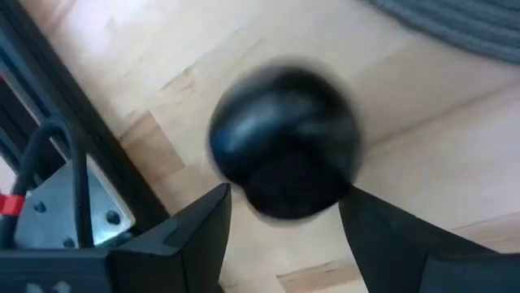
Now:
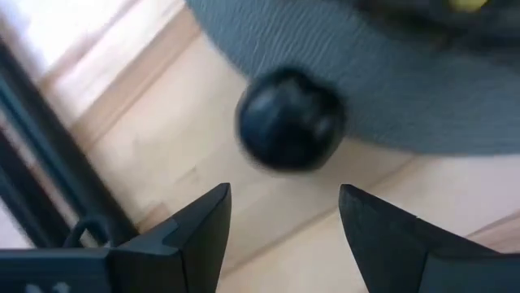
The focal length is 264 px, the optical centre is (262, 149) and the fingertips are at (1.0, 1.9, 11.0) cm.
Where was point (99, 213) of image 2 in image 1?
[67, 118]
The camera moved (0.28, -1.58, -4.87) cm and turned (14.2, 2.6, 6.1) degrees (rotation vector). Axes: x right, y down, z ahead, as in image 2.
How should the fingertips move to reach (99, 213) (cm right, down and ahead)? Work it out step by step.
Match in image 1: (67, 118)
Lens distortion: small
Without the rotation = (67, 118) rotated by (-14.2, -2.6, -6.1) degrees = (47, 206)
Disparity in x = 47 - 99 = -52 px
Pixels from centre = 47 - 262 = -215 px
Depth = (focal length × move right - pixels from centre × move ahead) / disparity = (264 × 0.28 - (-215) × (-4.87)) / (-52) = (73.92 - 1047.05) / (-52) = -973.13 / (-52) = 18.7 cm
Right of the camera = (x - centre x) × depth / focal length = (99 - 262) × 18.7 / 264 = -11.5 cm
Down from the camera = (y - centre y) × depth / focal length = (213 - 149) × 18.7 / 264 = 4.5 cm
Offset = (right, down, depth) - fingertips = (-11.5, 4.5, 18.7) - (1.0, 1.9, 11.0) = (-12.5, 2.6, 7.7) cm
Between the fingers? no
